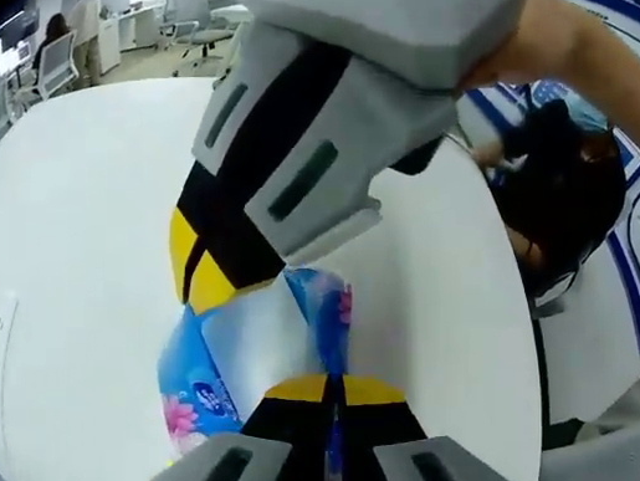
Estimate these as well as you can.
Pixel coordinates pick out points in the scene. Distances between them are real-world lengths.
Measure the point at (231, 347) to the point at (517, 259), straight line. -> approx. 26.9 inches
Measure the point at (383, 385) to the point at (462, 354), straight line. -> approx. 5.9 inches
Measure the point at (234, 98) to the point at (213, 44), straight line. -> approx. 107.6 inches
